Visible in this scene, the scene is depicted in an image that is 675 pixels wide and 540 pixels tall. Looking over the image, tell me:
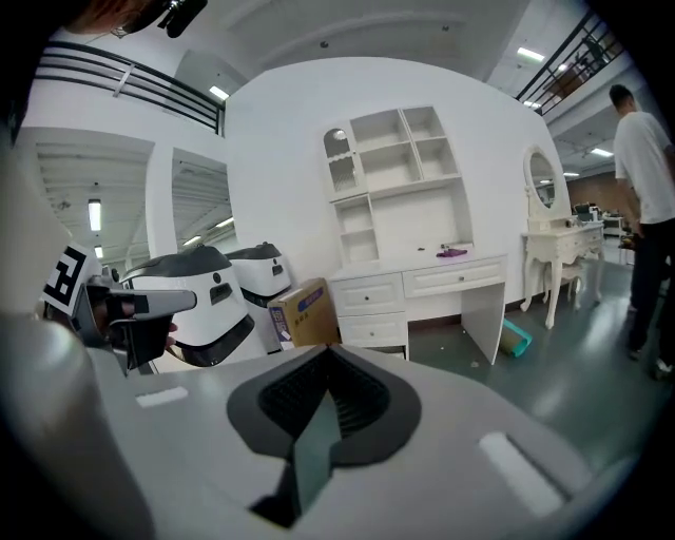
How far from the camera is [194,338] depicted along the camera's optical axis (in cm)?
46.3

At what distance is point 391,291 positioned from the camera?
31.05 inches

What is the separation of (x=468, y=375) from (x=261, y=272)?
1.567 m

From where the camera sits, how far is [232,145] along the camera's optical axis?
157.8 centimetres

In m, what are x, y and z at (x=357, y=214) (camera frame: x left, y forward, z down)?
(-0.184, 1.334, -0.448)

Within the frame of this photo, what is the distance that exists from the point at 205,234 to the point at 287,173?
4.806 metres

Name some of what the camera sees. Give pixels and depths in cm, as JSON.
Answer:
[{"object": "dressing table", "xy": [422, 285], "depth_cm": 73.9}]

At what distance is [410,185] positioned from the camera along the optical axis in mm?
982

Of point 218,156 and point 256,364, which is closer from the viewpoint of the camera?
point 256,364

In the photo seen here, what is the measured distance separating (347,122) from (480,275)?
1.346 metres

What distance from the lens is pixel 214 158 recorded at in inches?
58.90

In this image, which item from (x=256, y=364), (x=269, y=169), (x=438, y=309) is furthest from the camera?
(x=269, y=169)

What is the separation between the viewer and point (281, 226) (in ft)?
5.045

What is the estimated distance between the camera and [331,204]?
114.0cm

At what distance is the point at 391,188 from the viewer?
101.2 cm

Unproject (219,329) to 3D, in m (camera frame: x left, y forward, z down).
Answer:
(0.508, 0.585, 0.278)

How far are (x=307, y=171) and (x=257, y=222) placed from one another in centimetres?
76.8

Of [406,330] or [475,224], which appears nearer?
[406,330]
